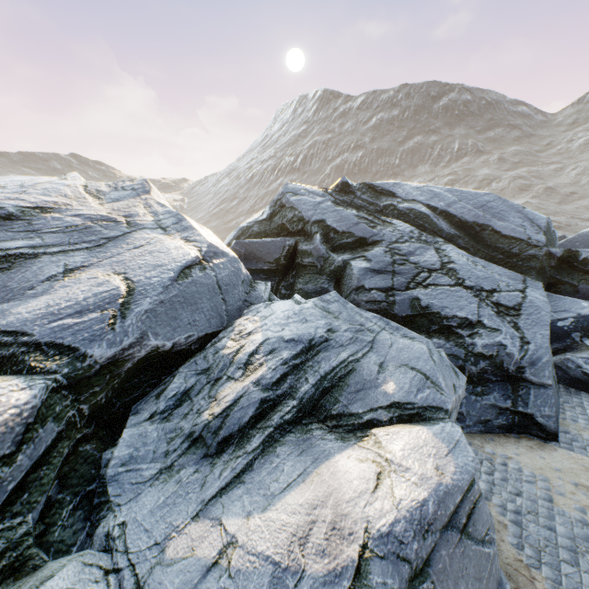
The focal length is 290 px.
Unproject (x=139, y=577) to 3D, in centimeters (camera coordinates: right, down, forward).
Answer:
(-186, 339, 353)

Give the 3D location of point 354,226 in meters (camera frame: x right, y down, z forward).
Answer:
(2.38, -2.68, 11.65)

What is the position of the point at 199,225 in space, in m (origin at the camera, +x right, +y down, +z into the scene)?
(-3.28, -2.36, 10.13)

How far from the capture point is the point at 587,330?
33.7 ft

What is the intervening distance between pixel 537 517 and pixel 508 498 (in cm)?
49

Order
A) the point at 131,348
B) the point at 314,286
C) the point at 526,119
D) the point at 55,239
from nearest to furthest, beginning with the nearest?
the point at 131,348, the point at 55,239, the point at 314,286, the point at 526,119

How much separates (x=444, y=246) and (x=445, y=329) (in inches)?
151

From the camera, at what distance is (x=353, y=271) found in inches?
396

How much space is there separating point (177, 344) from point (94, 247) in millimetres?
4151

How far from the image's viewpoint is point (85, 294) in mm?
6223

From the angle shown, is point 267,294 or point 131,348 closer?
point 131,348

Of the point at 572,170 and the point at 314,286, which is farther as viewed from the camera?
the point at 572,170

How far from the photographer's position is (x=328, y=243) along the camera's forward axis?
11.8m

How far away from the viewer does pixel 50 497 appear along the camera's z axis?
14.9 feet

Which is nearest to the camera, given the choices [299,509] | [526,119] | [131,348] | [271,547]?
[271,547]

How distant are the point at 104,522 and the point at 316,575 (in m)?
3.24

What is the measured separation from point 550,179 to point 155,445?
224 feet

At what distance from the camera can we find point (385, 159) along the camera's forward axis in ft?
244

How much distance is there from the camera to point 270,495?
4.03 meters

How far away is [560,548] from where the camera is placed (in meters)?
5.08

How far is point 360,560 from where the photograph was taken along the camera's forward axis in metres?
3.17

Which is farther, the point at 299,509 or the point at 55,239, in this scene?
the point at 55,239

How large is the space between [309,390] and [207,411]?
6.13 ft
